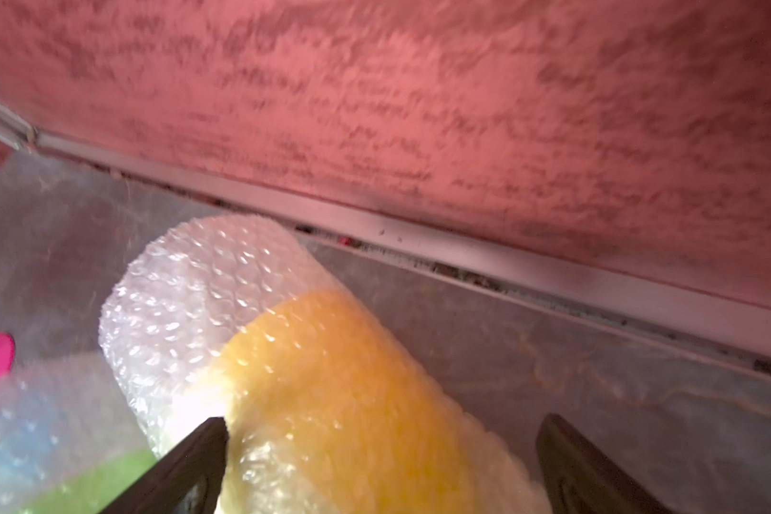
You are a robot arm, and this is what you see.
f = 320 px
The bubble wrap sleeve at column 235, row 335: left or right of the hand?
left
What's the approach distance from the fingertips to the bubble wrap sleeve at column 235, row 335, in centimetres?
2.4
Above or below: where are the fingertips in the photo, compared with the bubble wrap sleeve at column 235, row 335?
below
